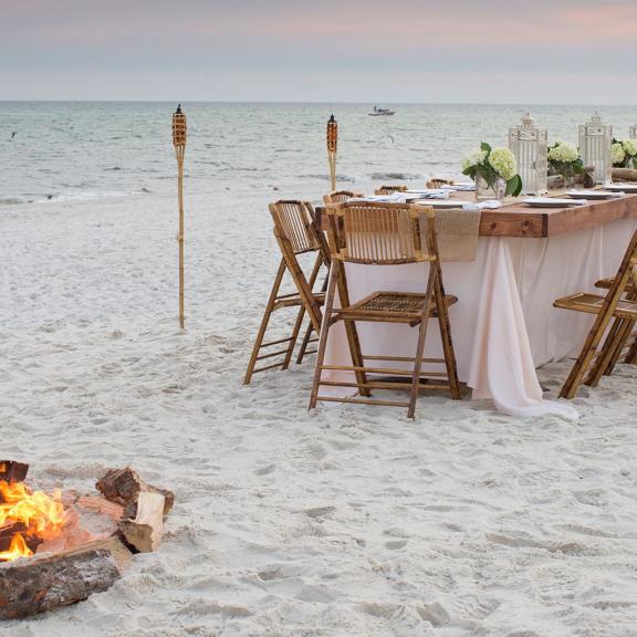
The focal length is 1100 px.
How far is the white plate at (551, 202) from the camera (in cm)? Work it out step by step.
Opposite edges: (524, 202), (586, 202)
Actual size ≈ 28.5 cm
Size in the image = 586 − 524 = 62 px
Distance from the camera = focal length × actual size ÷ size in the image = 1100 × 28.5 ÷ 62 = 505.6 cm
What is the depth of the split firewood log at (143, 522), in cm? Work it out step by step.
Opposite edges: (142, 490), (142, 553)
Actual size ≈ 17.9 cm
Size in the image = 553 − 490 = 63 px
Distance from the camera = focal length × actual size ÷ size in the image = 1100 × 17.9 ÷ 63 = 312.5 cm
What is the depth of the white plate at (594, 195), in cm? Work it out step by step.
Opposite edges: (566, 195), (622, 195)
Actual size ≈ 28.1 cm
Size in the image = 622 − 566 = 56 px
Distance from the camera = focal length × actual size ÷ size in the image = 1100 × 28.1 ÷ 56 = 552.0 cm
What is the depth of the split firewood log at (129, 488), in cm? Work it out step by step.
Opposite edges: (100, 474), (171, 509)
Actual size ≈ 24.0 cm
Size in the image = √((171 − 100)² + (509 − 474)²) = 79 px
Distance from the camera = focal length × actual size ÷ size in the image = 1100 × 24.0 ÷ 79 = 334.2 cm
